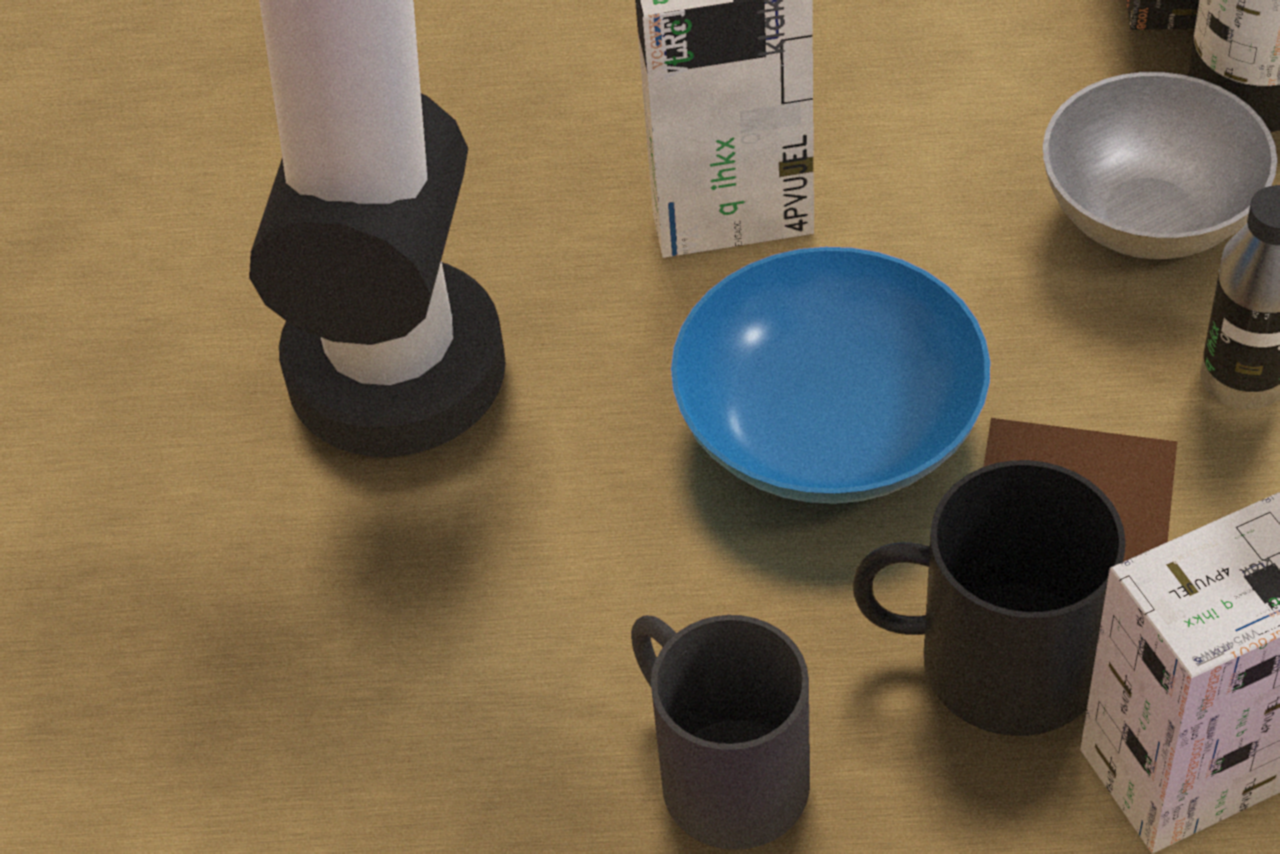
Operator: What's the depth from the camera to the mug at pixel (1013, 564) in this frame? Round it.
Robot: About 4 ft.
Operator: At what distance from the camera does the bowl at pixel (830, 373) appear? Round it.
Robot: About 4 ft.
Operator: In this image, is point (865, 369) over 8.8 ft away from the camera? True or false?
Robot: False.
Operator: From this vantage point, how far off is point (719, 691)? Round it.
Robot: About 4 ft.
